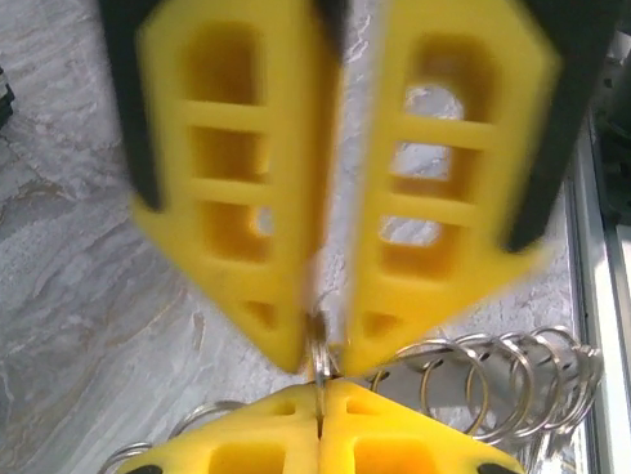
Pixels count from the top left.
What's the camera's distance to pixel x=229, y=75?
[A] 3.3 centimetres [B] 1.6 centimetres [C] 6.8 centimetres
[C]

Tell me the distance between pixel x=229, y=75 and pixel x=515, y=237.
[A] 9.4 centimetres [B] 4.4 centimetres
[B]

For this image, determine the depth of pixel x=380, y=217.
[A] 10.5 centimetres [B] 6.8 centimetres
[B]

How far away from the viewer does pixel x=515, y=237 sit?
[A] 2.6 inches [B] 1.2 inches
[A]

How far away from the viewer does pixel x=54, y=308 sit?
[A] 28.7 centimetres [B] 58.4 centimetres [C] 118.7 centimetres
[A]

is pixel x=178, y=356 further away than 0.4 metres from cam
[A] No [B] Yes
[A]

